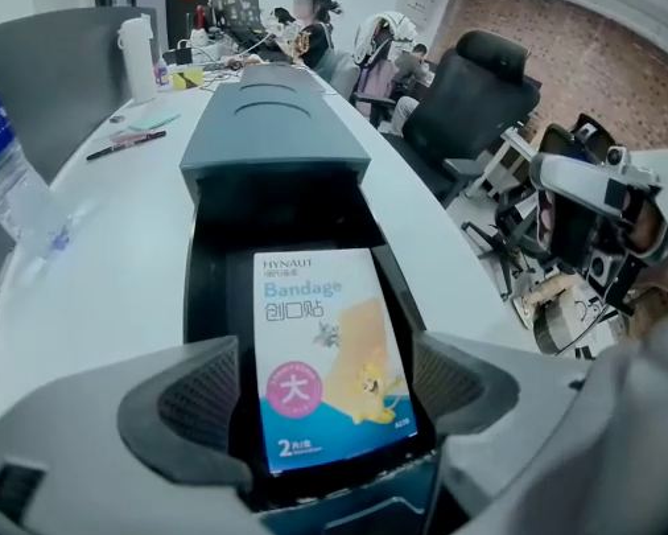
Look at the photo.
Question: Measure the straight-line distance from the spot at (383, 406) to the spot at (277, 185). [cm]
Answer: 17.3 centimeters

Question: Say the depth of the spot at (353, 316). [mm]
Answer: 130 millimeters

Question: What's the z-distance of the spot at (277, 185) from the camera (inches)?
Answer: 5.9 inches

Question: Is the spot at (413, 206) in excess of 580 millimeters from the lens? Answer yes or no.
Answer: No

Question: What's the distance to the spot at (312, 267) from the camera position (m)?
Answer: 0.140 meters

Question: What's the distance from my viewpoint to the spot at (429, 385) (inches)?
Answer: 2.8 inches

